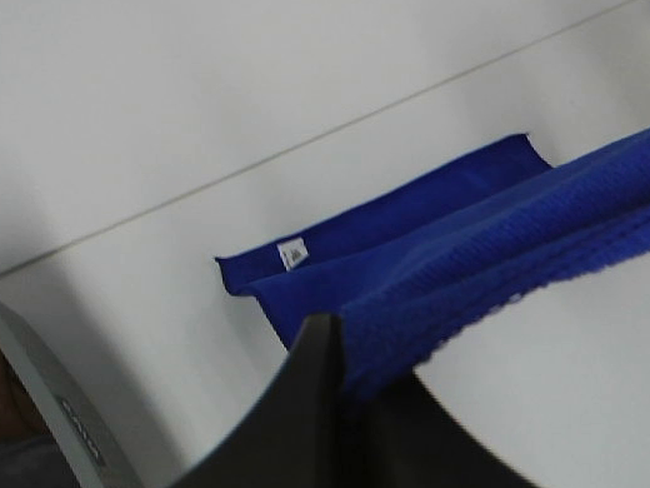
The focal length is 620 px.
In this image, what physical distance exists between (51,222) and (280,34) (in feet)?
1.01

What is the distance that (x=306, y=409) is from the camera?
84 mm

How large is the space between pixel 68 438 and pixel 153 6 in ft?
1.63

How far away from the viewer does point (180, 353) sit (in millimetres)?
549

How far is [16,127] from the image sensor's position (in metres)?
0.63

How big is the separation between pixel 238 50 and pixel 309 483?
0.65 m

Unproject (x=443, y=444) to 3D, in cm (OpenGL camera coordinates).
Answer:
(1.4, -2.4, -7.6)

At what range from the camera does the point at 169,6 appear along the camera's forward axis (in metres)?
0.68

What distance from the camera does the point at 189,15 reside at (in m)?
0.68

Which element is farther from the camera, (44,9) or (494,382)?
(44,9)

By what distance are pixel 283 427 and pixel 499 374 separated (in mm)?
491

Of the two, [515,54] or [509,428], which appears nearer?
[509,428]

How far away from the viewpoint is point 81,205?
59.9 centimetres

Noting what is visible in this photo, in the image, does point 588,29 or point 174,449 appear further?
point 588,29

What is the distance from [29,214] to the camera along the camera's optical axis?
23.48 inches

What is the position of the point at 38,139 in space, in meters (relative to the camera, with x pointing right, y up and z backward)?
(-0.288, 0.105, -0.624)

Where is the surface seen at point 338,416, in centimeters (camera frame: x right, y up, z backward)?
(0.2, -2.7, -10.0)

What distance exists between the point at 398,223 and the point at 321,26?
9.84 inches

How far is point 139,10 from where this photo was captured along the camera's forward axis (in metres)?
0.68

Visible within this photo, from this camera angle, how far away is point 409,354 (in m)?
0.10

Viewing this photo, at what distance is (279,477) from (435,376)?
1.601 ft
